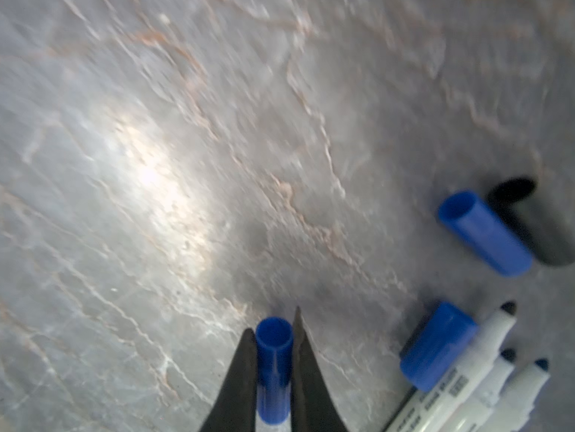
Per the end effector's camera, does it need to go up or down to point at the pen @ (509, 418)? down
Should the jaws be shifted right to match up with the pen @ (509, 418)? Yes.
State the distance between the gripper fingertips and the blue plastic cap @ (449, 331). (Unit: m) Round it. Just the number. 0.07
